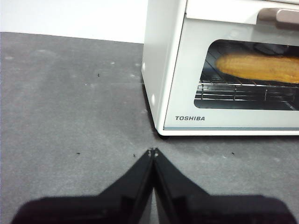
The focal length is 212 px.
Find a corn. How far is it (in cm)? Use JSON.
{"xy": [259, 67], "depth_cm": 25.4}
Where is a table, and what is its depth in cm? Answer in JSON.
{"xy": [69, 106], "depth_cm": 35.9}
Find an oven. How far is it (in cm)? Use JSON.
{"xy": [173, 60], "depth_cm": 22.8}
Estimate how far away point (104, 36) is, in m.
0.680
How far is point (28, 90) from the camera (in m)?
0.386
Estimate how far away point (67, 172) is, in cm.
25.0
